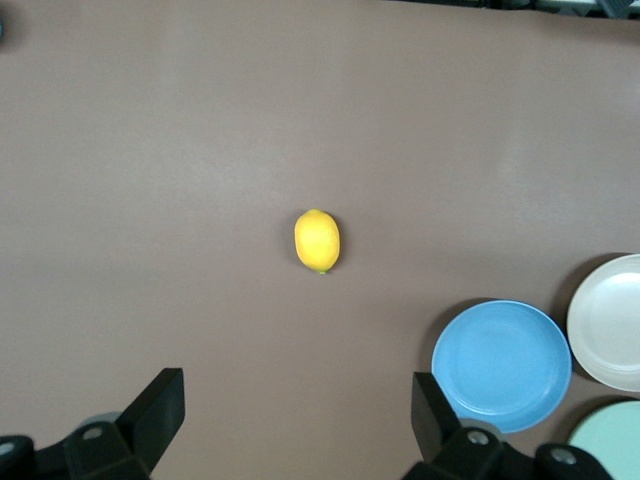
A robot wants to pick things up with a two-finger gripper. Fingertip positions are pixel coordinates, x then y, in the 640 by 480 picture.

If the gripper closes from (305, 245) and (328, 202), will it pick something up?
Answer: No

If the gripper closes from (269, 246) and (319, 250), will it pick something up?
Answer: No

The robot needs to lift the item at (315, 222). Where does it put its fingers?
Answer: [[289, 241], [346, 241]]

